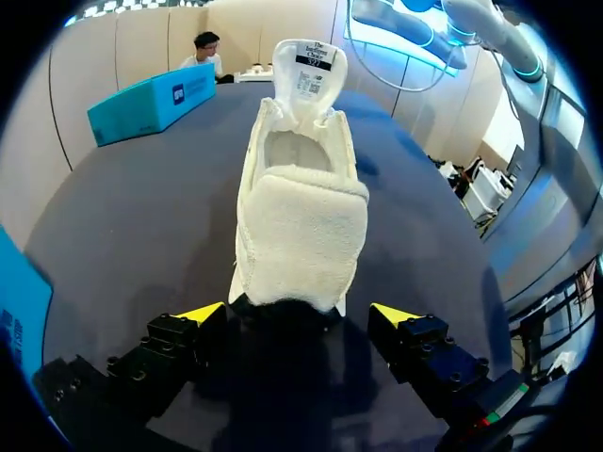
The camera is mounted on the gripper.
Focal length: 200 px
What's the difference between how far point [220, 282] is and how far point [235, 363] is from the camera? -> 0.040 meters
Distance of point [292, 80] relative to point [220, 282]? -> 0.195 meters
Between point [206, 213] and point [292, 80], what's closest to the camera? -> Point [292, 80]
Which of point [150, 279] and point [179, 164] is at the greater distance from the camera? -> Point [179, 164]
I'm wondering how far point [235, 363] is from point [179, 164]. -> 0.288 meters
